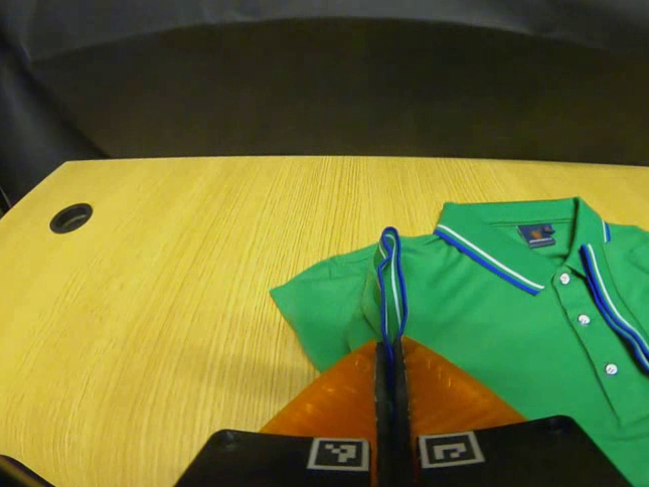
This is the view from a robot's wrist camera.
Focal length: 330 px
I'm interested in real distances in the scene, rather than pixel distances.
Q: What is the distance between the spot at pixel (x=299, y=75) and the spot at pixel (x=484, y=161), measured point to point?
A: Roughly 23.6 cm in a straight line.
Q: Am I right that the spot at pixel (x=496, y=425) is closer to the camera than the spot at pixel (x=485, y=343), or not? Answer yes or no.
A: Yes
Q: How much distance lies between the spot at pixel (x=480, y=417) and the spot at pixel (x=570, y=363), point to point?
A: My estimate is 13.5 cm.
